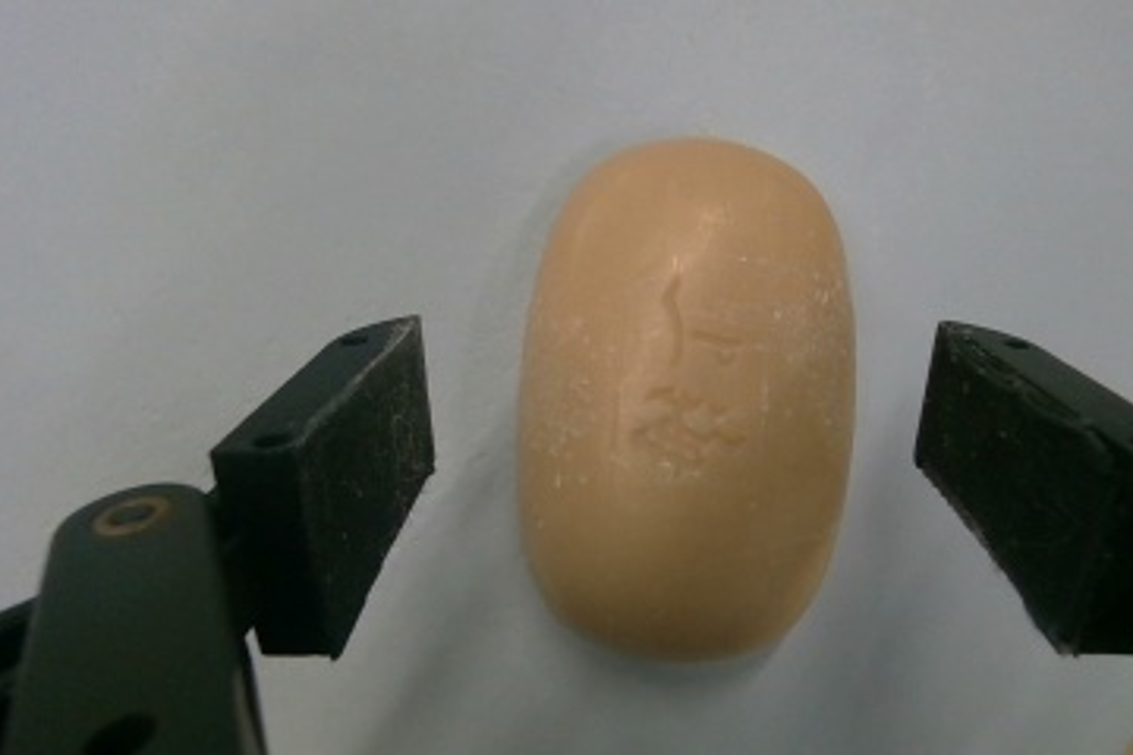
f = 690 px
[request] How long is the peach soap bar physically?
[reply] around 91 millimeters
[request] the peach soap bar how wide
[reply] around 57 millimeters
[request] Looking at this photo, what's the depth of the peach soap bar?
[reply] around 111 millimeters
